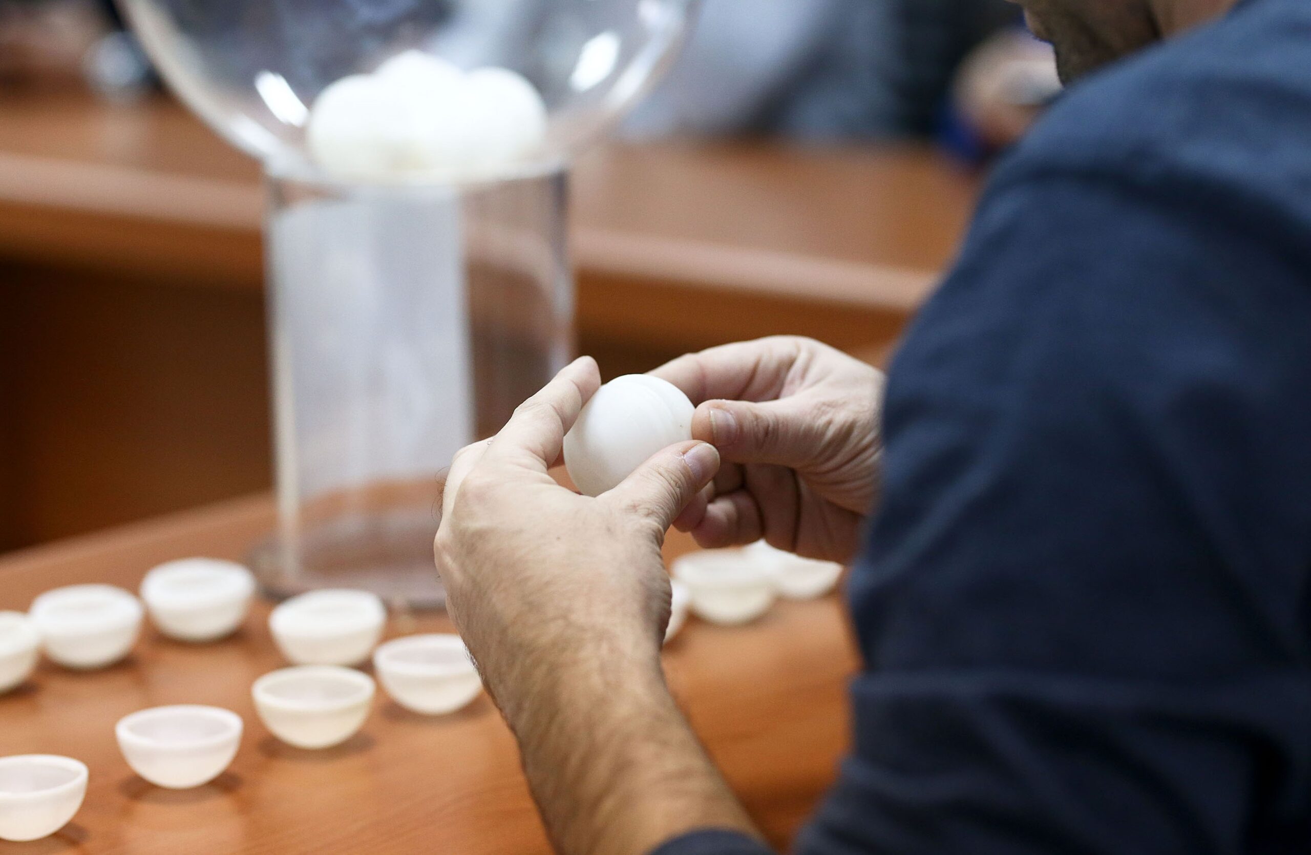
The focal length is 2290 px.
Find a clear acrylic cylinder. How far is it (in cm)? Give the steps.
Position in the image: (397, 359)
Endpoints: (315, 588), (460, 186)
Span in the image = sqrt((460 - 315)^2 + (588 - 186)^2) = 427 px
Real span: about 19.0 cm
Distance from the camera = focal length * real span / span in the image = 2290 * 19.0 / 427 = 101.9 cm
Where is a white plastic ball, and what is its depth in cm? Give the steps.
Position in the image: (624, 430)
Endpoints: (569, 474), (678, 388)
Span in the image = sqrt((678 - 569)^2 + (474 - 388)^2) = 139 px
Real span: about 4.8 cm
Distance from the camera = focal length * real span / span in the image = 2290 * 4.8 / 139 = 79.1 cm
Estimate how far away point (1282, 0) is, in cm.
65.6
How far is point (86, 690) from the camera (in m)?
0.905
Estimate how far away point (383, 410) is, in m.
1.017
